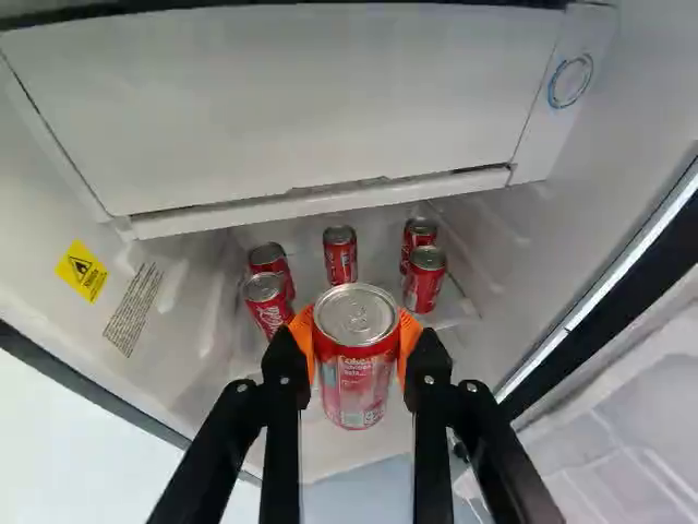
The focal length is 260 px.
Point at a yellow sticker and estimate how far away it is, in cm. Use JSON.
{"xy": [82, 272], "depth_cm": 16.5}
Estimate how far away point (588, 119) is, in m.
0.216
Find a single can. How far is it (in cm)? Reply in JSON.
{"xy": [340, 257], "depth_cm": 42.5}
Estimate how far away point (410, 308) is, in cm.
43.5
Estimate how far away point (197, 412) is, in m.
0.275
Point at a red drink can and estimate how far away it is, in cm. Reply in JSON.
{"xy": [357, 361], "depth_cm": 15.0}
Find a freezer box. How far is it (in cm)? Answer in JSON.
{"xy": [328, 109], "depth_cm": 17.3}
